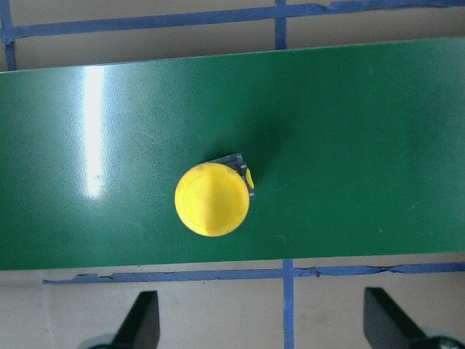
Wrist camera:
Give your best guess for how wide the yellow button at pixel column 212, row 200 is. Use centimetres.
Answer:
about 4.1 centimetres
